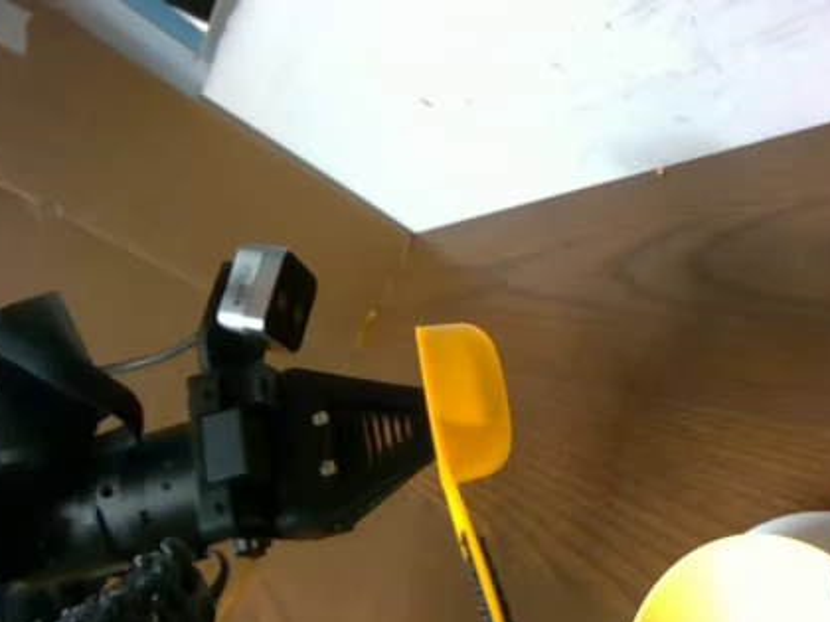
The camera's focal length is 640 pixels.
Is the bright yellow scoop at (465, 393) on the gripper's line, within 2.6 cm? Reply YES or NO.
NO.
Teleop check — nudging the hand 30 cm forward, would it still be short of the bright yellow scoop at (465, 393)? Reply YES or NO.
NO.
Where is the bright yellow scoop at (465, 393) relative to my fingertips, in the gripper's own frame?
Left 1.4 cm, down 3.9 cm and forward 13.2 cm.
